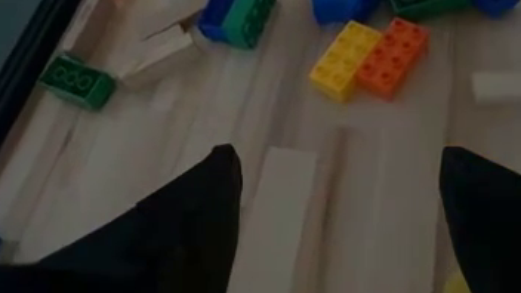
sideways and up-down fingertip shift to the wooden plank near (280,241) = Left: 2.7 centimetres and down: 16.5 centimetres.
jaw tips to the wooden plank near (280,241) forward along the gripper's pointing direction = 18.9 centimetres.
